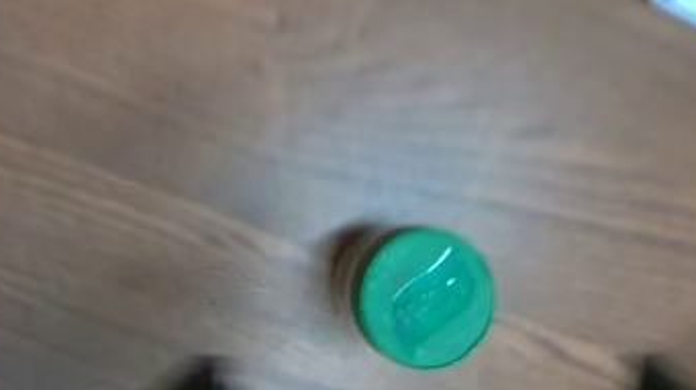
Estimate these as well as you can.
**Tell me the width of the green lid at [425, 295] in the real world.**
Somewhere near 6.5 cm.

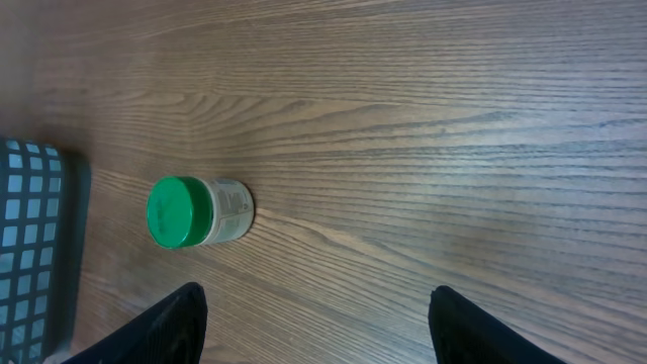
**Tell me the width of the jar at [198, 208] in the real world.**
Somewhere near 5.9 cm.

